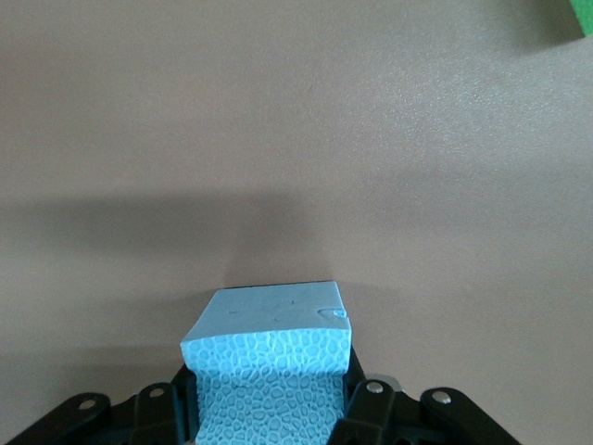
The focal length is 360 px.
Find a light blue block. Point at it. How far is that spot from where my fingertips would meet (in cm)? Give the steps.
Where the fingertips would meet: pixel (275, 354), depth ≈ 16.4 cm
Light blue block: pixel (266, 349), depth ≈ 12.3 cm
Forward = object depth − fingertip depth = 12.3 − 16.4 = -4.1 cm
Right of the fingertips ≈ 0.0 cm
Down from the fingertips ≈ -1.7 cm
Distance = √(forward² + right² + down²) = √((-4.1)² + 0.0² + (-1.7)²) = 4.4 cm
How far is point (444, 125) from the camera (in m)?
0.17
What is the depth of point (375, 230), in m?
0.17
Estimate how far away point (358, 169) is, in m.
0.17
